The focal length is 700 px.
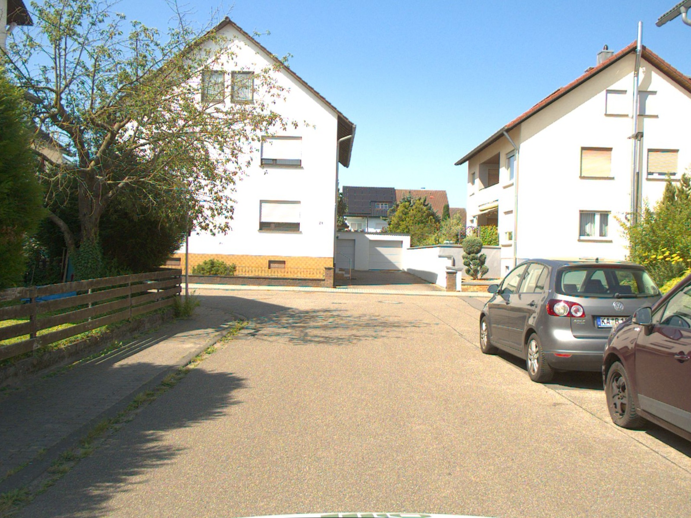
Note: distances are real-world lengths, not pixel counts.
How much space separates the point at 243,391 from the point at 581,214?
90.1 ft

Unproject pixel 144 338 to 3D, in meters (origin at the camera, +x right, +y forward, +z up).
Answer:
(-3.54, 12.22, -1.32)

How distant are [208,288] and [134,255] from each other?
10944mm

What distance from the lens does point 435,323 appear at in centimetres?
1620

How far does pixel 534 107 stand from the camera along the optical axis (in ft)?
103

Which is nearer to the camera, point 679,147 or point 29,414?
point 29,414

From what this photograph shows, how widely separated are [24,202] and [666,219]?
41.5ft

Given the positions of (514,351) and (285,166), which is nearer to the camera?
(514,351)

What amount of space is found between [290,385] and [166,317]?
741 cm

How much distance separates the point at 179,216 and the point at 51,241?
21.3 ft

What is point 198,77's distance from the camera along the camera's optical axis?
10.6m

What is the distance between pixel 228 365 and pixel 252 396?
2.21 m

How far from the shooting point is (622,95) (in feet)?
105

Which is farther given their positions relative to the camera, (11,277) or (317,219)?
(317,219)

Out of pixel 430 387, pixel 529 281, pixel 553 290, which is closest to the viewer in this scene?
pixel 430 387

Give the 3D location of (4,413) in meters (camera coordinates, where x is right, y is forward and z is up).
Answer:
(-3.19, 6.52, -1.38)

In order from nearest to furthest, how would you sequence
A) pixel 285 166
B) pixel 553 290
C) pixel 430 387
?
pixel 430 387
pixel 553 290
pixel 285 166

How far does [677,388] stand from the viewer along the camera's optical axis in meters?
5.70

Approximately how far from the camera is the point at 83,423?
20.5ft

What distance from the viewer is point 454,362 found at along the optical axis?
1039 cm

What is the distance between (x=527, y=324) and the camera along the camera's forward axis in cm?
963

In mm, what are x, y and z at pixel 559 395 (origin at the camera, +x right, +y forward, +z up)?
(2493, 8135, -1509)

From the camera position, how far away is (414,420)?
6574 mm
